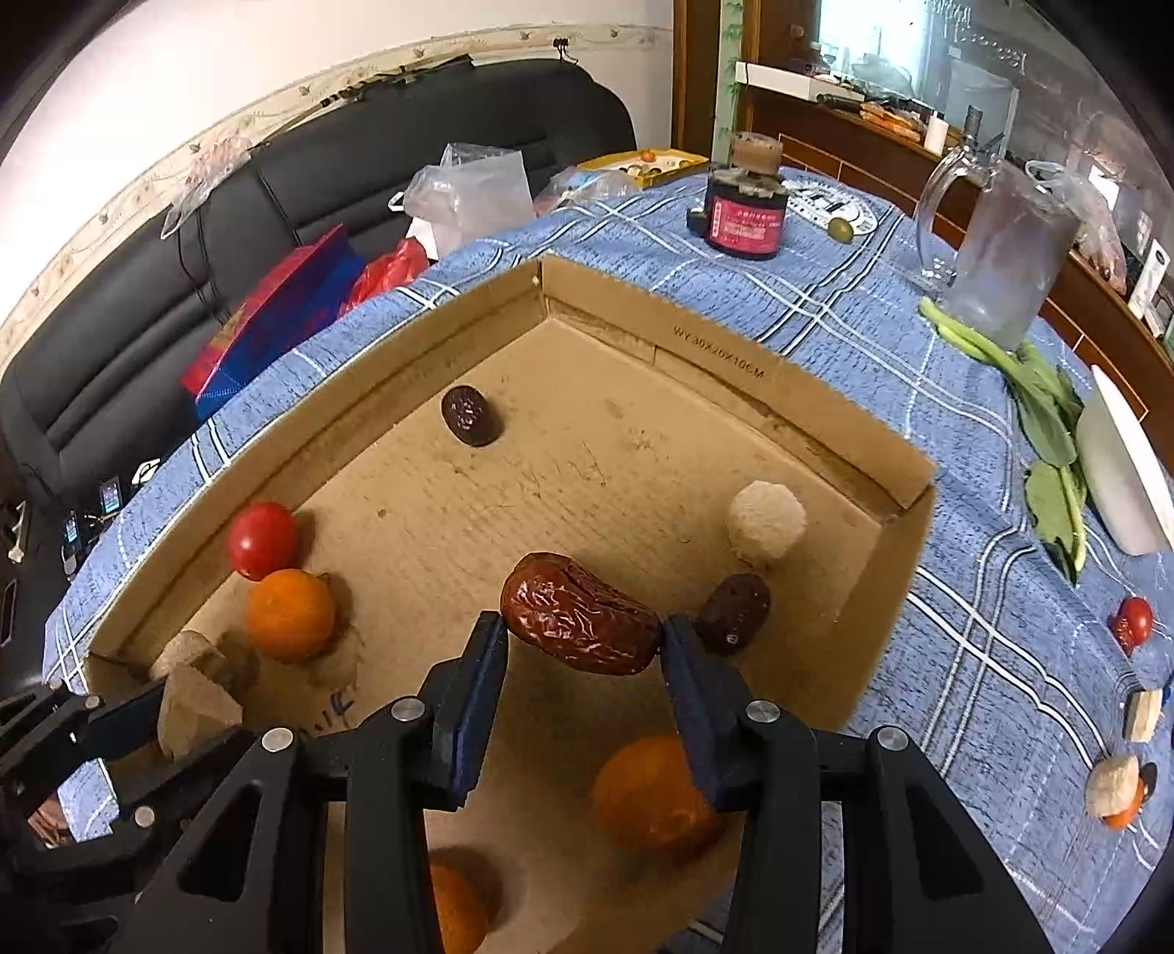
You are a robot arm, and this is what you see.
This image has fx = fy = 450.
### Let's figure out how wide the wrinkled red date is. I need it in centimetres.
2.3 cm

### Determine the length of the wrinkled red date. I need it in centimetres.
4.3 cm

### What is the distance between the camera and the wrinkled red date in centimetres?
11.2 cm

